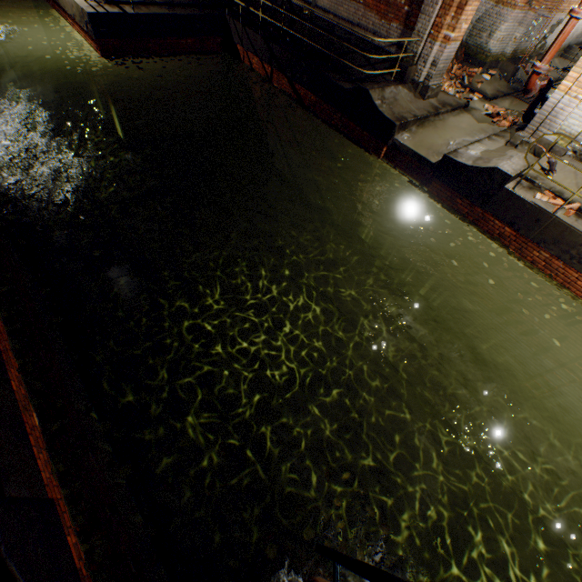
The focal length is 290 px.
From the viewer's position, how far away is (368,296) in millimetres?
10617

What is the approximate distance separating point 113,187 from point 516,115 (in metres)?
15.7

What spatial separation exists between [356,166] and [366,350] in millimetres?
6254

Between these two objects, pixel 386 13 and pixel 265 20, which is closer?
pixel 386 13

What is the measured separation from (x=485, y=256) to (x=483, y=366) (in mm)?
3621

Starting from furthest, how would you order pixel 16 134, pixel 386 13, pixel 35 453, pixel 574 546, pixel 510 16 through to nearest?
pixel 16 134 → pixel 510 16 → pixel 386 13 → pixel 574 546 → pixel 35 453

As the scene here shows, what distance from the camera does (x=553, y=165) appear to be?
710cm

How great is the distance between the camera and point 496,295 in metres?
8.27

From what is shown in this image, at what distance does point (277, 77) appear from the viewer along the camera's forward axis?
433 inches

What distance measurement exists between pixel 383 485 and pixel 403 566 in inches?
60.7

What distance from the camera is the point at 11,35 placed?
15.0 metres

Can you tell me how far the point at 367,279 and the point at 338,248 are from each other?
172cm

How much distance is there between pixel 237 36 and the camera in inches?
456

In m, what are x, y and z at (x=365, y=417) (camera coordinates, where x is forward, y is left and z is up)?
(8.54, -2.17, -3.72)

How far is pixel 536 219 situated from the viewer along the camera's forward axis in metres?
6.73

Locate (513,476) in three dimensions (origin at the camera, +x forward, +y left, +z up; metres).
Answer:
(7.96, -6.09, -5.09)

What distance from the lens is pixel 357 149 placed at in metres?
9.34

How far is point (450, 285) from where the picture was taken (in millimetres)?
9242

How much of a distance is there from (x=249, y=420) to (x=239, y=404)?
515 millimetres

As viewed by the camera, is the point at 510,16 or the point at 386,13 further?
the point at 510,16

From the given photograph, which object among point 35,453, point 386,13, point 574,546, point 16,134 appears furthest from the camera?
point 16,134

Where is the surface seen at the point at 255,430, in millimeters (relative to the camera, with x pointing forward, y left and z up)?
(7695, 950, -3691)

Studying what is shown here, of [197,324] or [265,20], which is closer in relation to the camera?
[197,324]
